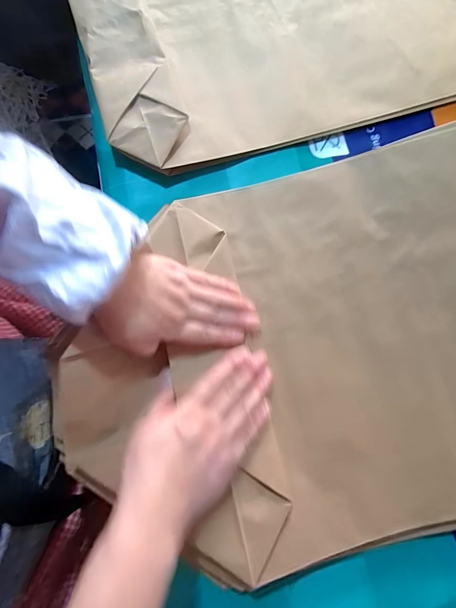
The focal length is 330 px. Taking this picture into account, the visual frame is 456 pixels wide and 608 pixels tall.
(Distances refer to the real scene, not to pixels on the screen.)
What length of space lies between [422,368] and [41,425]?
0.375 metres

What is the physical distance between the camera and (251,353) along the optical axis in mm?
341

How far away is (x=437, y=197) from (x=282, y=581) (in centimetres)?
40.0

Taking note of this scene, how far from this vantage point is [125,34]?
381 mm

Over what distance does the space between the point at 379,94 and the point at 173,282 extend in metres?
0.379

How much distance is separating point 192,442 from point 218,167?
29.9cm

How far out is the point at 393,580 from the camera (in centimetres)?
36.5

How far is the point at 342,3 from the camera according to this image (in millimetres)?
421

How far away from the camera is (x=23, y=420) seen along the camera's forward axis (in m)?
0.324

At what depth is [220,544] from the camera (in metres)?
0.324

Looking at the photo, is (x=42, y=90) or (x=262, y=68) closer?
(x=262, y=68)

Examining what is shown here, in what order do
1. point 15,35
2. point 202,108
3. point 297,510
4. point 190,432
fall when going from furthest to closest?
1. point 15,35
2. point 202,108
3. point 297,510
4. point 190,432

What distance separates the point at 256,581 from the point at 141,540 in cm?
12.4

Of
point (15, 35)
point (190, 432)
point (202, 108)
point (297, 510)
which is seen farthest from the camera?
point (15, 35)

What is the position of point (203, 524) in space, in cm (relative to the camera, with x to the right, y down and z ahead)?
(-2.1, 18.1, 32.2)

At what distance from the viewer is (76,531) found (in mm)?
395

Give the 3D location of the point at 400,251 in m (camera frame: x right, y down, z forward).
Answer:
(0.178, -0.059, 0.341)

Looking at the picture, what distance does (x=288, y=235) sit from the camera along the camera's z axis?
356 mm

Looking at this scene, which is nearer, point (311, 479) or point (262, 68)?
point (311, 479)

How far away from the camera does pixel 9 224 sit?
0.778 ft

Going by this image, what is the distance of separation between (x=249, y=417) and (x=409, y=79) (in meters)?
0.474

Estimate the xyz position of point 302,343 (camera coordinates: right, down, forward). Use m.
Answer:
(0.075, 0.034, 0.352)
